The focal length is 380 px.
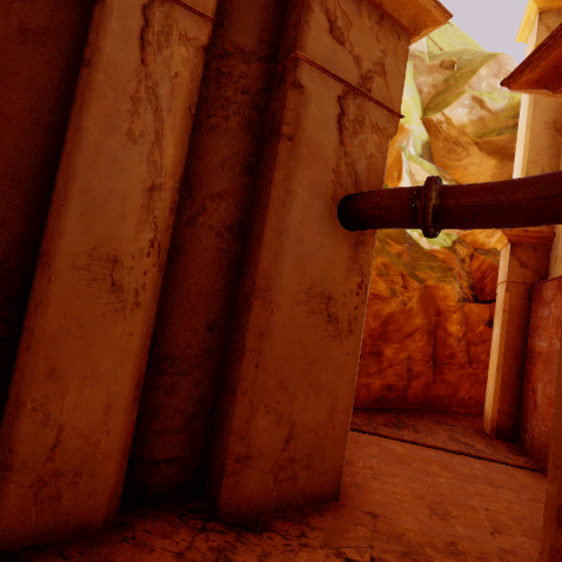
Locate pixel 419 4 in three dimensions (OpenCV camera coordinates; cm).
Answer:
(209, -417, 542)

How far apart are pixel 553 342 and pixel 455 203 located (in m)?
5.83

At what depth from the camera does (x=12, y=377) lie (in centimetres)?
376

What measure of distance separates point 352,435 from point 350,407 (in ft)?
10.8

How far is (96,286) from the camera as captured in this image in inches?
156

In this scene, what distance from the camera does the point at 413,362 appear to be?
11.5m

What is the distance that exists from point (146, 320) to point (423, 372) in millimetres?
10027

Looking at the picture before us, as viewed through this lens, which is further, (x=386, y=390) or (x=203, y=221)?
(x=386, y=390)

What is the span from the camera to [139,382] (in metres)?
4.23

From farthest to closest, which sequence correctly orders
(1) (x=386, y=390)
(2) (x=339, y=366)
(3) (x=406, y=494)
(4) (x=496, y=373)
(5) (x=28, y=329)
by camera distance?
(1) (x=386, y=390) → (4) (x=496, y=373) → (3) (x=406, y=494) → (2) (x=339, y=366) → (5) (x=28, y=329)

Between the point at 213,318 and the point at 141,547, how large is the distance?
8.10 ft

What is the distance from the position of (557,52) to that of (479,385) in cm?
1085

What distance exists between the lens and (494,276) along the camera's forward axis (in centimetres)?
1380

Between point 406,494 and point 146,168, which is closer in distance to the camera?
point 146,168

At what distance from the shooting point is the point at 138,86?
409 centimetres

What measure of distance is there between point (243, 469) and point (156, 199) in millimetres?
3285

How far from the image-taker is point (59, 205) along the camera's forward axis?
382cm

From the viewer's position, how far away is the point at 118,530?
4.15 metres

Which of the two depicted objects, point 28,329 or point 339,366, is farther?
point 339,366

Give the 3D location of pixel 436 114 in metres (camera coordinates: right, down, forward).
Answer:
(7.81, -8.30, 18.05)

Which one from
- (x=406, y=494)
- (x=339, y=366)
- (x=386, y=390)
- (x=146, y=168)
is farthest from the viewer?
(x=386, y=390)

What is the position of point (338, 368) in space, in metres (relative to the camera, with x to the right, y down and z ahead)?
(0.81, 1.22, 5.24)

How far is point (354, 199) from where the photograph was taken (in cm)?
489
